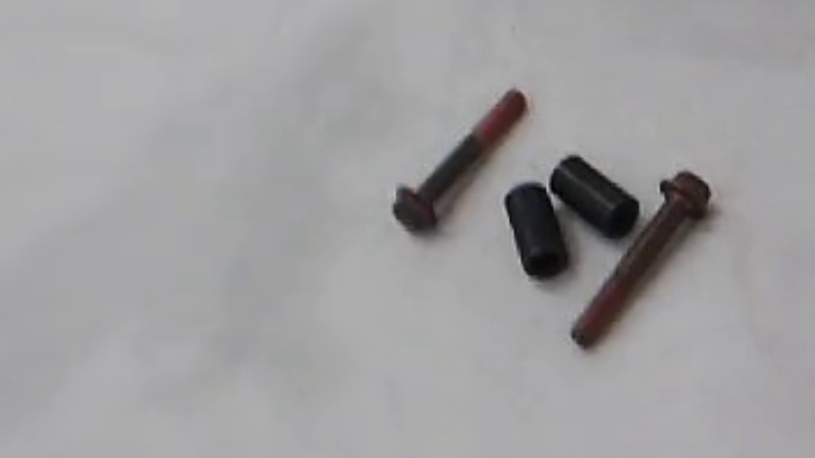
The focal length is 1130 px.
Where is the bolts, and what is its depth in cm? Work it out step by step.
Location: (459, 163)
Opposite edges: (402, 223), (526, 99)
Size in pixels = sqrt((526 - 402)^2 + (223 - 99)^2) = 175 px
Physical size ≈ 7.6 cm
Depth = focal length * physical size / size in pixels = 1130 * 7.6 / 175 = 49.1 cm
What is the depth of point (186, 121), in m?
0.537
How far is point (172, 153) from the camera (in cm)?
53.0
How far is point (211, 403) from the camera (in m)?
0.455
